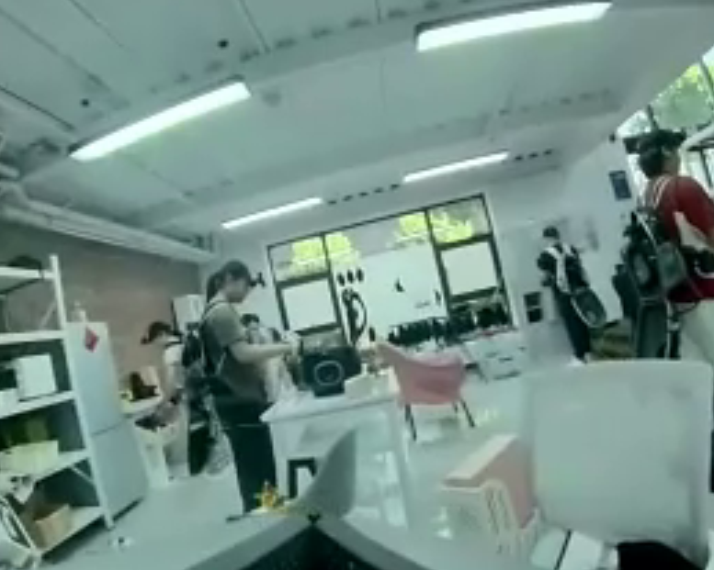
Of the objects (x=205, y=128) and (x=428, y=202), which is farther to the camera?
(x=428, y=202)

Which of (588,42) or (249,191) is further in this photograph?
(249,191)

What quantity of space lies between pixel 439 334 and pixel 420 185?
1.690 m

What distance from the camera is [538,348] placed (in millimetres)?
4593

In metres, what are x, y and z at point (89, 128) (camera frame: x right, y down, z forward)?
(-1.907, -1.174, 2.593)

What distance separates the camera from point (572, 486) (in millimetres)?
841

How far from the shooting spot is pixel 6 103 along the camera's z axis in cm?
193.6

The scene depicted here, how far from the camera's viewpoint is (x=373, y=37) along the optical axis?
241.8cm

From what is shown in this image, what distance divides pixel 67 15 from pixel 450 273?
4056mm

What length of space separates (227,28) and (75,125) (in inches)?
53.42

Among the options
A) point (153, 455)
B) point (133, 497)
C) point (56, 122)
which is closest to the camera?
point (56, 122)

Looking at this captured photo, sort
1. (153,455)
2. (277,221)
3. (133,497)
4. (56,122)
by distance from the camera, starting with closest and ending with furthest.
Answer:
1. (56,122)
2. (133,497)
3. (153,455)
4. (277,221)

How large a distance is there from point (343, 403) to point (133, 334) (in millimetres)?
3633

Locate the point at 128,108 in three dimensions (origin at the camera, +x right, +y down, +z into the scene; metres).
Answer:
(-1.581, -1.270, 2.583)

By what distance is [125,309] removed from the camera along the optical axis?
4275 mm

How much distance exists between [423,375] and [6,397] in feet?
9.874

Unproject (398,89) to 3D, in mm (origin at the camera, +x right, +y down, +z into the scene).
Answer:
(357, -1628, 3331)

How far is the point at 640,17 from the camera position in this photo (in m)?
2.596

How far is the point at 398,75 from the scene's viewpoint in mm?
3118

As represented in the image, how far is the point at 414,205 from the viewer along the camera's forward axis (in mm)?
4660

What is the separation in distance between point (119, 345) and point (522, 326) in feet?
14.684

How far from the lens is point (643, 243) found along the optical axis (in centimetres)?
185.3

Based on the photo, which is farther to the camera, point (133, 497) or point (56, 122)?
point (133, 497)
